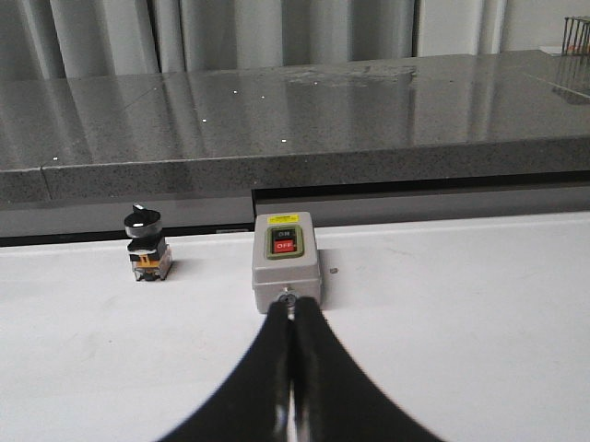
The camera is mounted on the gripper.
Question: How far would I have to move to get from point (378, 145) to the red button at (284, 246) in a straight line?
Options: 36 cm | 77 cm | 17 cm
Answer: 17 cm

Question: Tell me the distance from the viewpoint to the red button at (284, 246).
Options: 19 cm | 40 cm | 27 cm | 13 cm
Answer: 40 cm

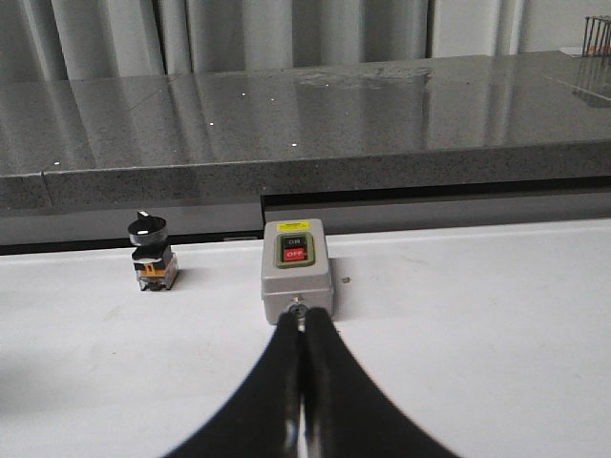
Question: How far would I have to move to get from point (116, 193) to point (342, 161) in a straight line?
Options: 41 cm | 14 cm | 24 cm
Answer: 24 cm

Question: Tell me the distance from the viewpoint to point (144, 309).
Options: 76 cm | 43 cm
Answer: 43 cm

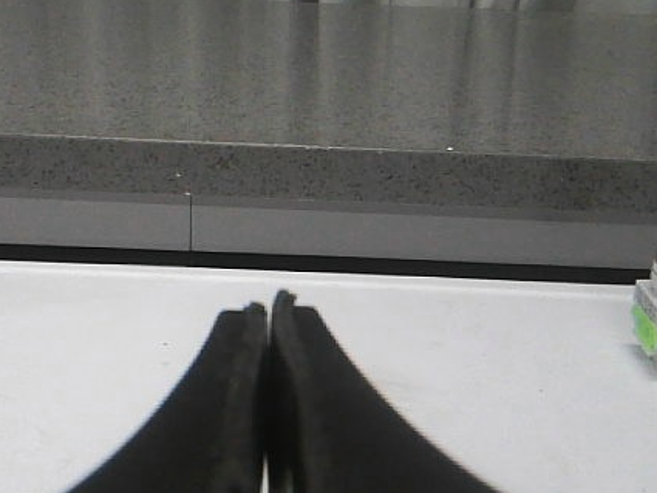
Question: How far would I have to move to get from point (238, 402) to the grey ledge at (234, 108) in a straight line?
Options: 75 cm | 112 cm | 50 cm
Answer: 50 cm

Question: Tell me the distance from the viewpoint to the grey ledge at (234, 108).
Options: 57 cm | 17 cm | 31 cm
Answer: 57 cm

